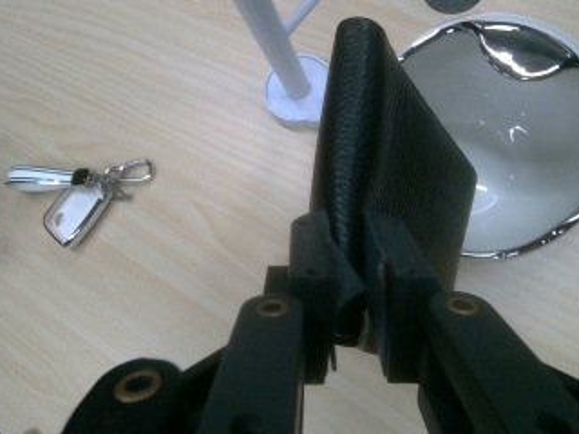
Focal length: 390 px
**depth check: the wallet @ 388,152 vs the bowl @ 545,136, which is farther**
The bowl

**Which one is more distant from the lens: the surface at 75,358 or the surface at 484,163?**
The surface at 75,358

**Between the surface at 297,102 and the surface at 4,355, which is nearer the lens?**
The surface at 297,102

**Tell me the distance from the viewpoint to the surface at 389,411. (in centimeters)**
Approximately 27.9 cm

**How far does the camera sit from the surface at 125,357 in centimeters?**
Approximately 33.8 cm

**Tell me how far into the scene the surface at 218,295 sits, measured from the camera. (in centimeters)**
Approximately 32.5 cm

